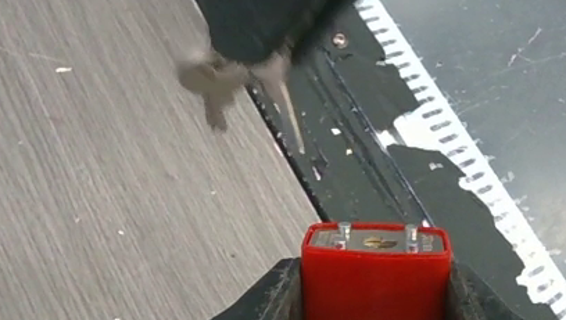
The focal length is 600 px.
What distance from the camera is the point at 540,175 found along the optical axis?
0.412 m

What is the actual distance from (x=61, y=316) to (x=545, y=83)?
0.374 m

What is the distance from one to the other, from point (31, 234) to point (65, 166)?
43mm

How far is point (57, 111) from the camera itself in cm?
37.8

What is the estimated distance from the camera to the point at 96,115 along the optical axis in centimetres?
38.1

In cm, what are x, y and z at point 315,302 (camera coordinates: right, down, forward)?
(0.7, 3.2, 13.1)

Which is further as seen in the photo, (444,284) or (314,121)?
(314,121)

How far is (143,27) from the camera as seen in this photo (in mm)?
417

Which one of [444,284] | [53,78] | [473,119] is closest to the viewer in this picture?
[444,284]

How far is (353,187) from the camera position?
0.385 m

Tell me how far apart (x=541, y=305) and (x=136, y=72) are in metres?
0.299

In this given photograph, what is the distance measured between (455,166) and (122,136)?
21.4cm

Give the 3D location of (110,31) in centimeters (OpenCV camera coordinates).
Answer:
(-10.7, -8.1, 41.1)

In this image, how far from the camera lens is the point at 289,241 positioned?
1.187 feet

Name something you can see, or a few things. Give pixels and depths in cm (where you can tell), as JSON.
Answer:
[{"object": "red padlock", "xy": [373, 315], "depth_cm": 12.9}, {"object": "key", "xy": [217, 85]}]

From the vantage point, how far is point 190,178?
0.372 meters

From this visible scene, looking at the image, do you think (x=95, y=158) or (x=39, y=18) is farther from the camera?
(x=39, y=18)

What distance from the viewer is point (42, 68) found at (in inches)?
15.36
